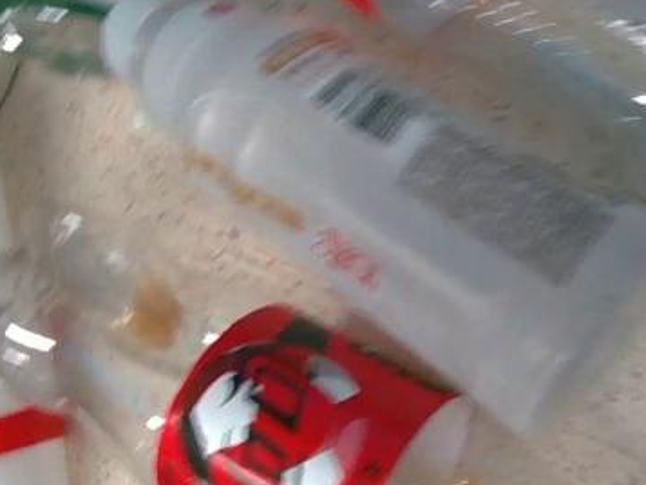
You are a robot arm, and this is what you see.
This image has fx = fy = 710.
**Question:** From the viewpoint of this shot, is the yellow-capped bottle near [312, 455] under 10 inches away? Write 1 for yes and 0 for no.
**Answer:** 1

**Question:** How far away from the viewer does point [601, 344] sit?
**Answer:** 6.2 inches

**Question:** Point [350, 75] or point [427, 290]: which one is nearer the camera?
**Answer:** Point [427, 290]

**Question:** distance camera point [304, 373]
**Answer:** 7.5 inches

**Question:** Along the viewing direction, how far away is point [453, 431]?
**Answer:** 7.5 inches

**Question:** How far from the camera would you say point [171, 471] is?
**Answer:** 7.6 inches

**Question:** i need the depth for point [241, 355]
**Answer:** 7.7 inches

